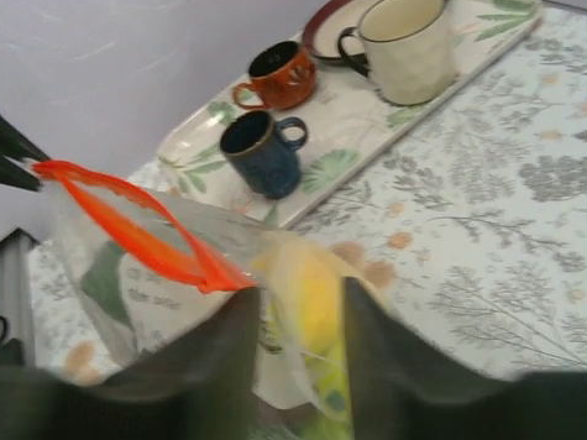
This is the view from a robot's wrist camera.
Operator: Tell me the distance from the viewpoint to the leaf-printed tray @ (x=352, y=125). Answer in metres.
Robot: 0.549 m
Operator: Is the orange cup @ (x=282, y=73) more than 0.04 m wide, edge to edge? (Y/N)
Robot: Y
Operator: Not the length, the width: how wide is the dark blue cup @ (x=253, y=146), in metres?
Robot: 0.081 m
